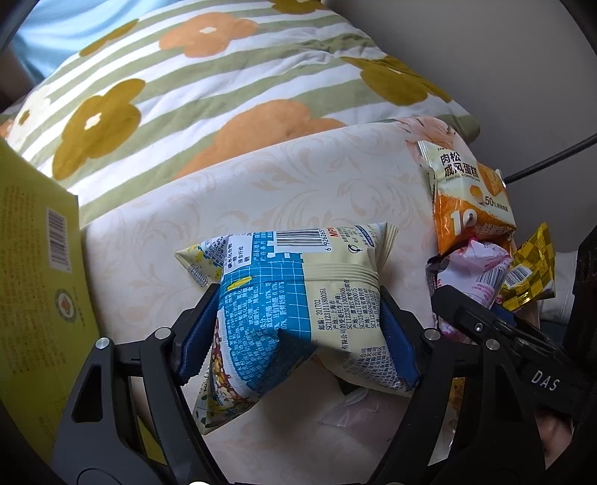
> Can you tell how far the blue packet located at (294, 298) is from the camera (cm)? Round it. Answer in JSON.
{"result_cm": 9}
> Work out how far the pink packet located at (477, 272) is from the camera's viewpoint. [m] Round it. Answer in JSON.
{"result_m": 0.13}
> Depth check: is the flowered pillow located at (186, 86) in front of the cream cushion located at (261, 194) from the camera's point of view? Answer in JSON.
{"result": false}
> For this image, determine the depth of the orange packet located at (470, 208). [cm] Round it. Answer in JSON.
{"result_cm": 15}
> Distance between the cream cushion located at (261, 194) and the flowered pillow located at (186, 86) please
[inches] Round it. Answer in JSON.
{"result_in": 18}
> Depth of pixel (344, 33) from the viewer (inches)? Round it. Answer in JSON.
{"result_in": 21}
